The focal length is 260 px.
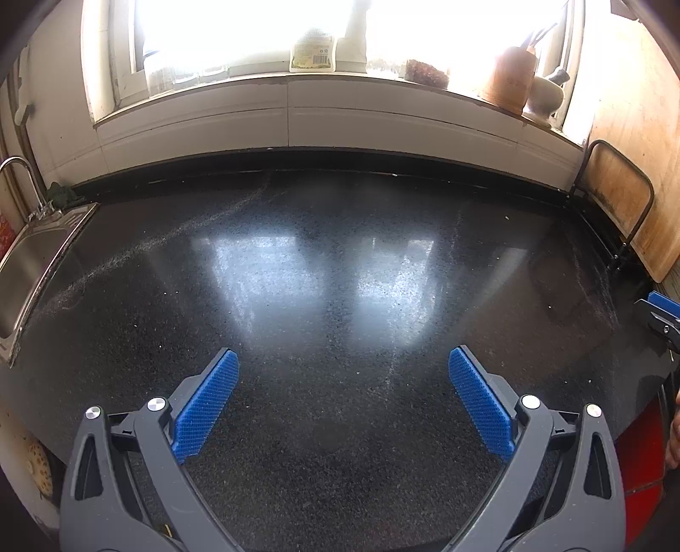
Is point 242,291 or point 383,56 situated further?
point 383,56

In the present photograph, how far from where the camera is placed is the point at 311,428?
0.176 meters

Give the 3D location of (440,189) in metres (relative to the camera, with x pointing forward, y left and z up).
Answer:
(0.428, -0.178, 0.158)

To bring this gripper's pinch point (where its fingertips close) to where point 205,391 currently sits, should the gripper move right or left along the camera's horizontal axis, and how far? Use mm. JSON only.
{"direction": "left", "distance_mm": 50}

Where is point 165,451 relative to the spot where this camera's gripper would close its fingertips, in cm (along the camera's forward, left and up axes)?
(-8.5, 4.6, -1.1)

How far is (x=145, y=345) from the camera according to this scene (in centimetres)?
20.2

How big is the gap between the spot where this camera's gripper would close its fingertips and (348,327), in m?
0.109

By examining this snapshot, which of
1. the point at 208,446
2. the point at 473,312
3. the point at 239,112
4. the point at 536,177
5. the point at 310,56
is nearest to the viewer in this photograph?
the point at 208,446

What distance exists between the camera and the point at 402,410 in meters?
0.189

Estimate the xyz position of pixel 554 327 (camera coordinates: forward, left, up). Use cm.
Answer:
(24.6, -27.2, -6.4)

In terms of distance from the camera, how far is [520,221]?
39.4 cm

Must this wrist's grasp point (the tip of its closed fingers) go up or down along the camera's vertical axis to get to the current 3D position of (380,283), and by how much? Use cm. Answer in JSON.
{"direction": "up", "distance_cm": 2.8}

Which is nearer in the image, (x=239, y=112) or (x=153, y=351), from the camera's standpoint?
(x=153, y=351)

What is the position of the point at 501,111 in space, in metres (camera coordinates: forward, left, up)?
(0.348, -0.301, 0.310)

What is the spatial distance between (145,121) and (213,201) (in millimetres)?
254

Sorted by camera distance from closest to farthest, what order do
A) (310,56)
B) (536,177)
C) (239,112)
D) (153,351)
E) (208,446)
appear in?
(208,446) < (153,351) < (310,56) < (239,112) < (536,177)

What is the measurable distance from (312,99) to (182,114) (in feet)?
0.782

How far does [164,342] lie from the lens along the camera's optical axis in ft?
0.684

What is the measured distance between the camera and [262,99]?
0.346m

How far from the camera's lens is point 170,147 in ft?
1.251

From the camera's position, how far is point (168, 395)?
0.176 m

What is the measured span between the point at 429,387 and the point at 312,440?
107 mm

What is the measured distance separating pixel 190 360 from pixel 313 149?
377 millimetres

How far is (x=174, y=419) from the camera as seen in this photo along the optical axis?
0.062 metres

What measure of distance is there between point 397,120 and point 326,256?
28.4 centimetres

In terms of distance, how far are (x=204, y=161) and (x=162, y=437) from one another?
489 mm
